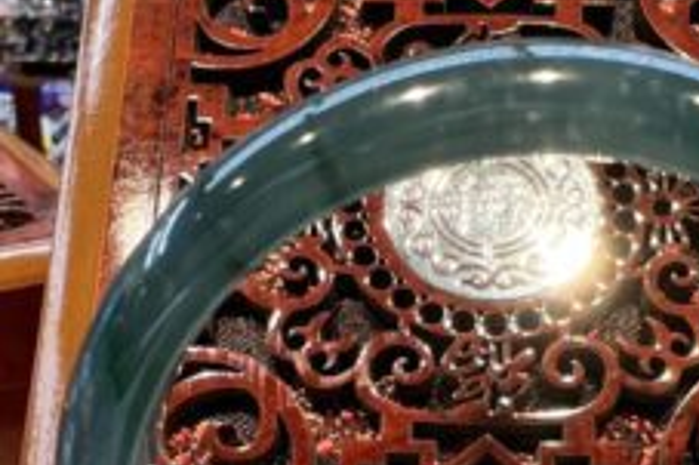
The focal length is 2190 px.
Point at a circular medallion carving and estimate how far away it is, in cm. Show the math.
Position in the image: (497, 226)
Opposite edges: (386, 229), (602, 217)
Apparent size = sqrt((602 - 386)^2 + (229 - 217)^2) = 216 px
True size ≈ 2.2 cm
Depth = focal length * true size / apparent size = 2190 * 2.2 / 216 = 22.3 cm
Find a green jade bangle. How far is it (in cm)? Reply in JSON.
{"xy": [614, 124], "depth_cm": 14.6}
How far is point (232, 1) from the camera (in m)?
0.231
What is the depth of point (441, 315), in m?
0.216
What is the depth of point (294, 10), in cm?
22.9
